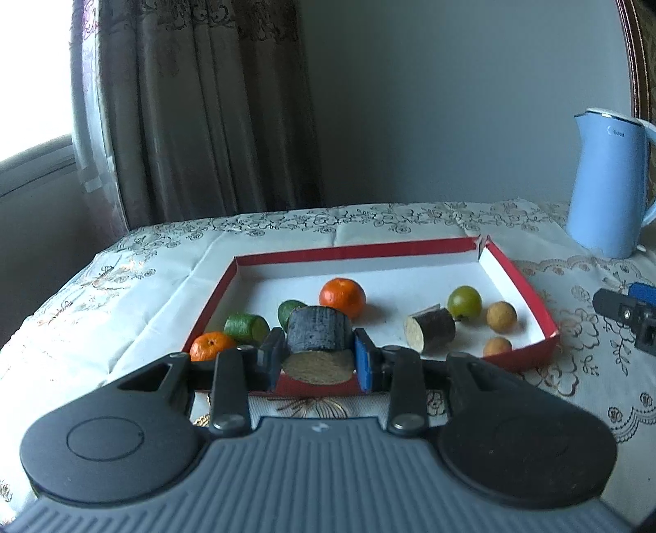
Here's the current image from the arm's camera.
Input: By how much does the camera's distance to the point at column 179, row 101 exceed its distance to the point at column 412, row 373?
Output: Roughly 588 mm.
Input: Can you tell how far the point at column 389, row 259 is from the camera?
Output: Roughly 364 mm.
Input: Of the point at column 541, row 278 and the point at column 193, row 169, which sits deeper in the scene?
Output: The point at column 193, row 169.
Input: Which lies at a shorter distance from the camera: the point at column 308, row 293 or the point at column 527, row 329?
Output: The point at column 527, row 329.
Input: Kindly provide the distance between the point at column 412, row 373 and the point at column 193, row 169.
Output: Roughly 826 mm.
